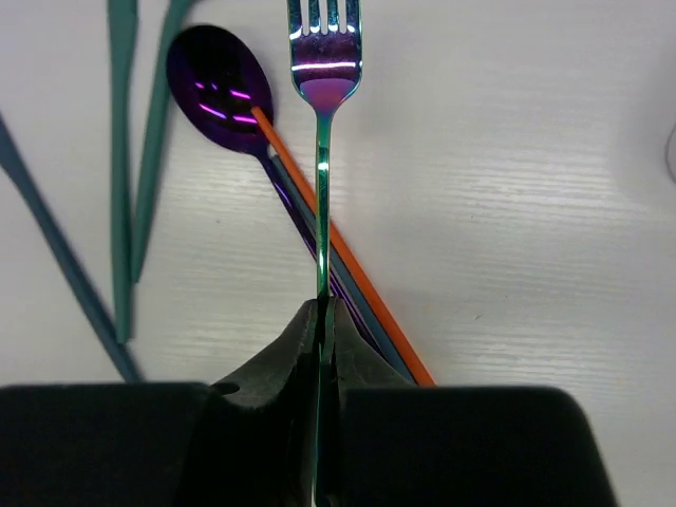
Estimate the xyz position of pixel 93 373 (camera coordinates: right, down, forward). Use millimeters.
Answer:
(-123, 58, 206)

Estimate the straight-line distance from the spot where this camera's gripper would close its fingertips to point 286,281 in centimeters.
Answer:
4.7

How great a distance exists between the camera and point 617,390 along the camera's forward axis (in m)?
0.181

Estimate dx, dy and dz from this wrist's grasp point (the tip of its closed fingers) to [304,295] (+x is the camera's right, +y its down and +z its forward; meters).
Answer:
(-0.011, -0.002, 0.042)

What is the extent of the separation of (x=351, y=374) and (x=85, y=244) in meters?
0.174

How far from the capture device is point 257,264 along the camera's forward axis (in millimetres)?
193

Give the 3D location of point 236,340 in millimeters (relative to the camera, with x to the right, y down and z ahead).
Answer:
(-49, 40, 197)

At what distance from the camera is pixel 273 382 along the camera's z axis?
0.079 metres

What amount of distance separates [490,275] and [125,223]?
0.169 m

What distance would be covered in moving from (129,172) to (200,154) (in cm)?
3.6

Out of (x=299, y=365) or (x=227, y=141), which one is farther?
(x=227, y=141)

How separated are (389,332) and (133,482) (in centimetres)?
16.3

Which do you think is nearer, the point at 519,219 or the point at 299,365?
the point at 299,365

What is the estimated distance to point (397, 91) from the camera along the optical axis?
180mm

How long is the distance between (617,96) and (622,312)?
9.1 cm

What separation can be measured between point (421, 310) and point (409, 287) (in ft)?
0.038

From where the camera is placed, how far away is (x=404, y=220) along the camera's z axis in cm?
18.4

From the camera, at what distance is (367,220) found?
0.610 feet

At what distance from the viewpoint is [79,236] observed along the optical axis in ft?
0.657

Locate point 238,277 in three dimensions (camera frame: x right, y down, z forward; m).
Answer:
(-0.047, 0.010, 0.194)

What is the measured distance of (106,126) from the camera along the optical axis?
0.194 m

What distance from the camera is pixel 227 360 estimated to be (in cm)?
19.8

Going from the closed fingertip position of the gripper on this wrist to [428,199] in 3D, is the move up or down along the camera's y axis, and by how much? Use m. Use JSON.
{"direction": "up", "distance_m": 0.044}

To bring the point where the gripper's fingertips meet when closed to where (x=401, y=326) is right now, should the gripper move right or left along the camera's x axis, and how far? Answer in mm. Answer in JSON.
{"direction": "right", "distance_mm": 33}

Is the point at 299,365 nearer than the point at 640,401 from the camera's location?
Yes

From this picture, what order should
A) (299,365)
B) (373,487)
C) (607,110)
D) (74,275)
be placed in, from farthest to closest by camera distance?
1. (74,275)
2. (607,110)
3. (299,365)
4. (373,487)

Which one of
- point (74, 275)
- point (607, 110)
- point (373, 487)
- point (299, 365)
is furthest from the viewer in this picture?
point (74, 275)
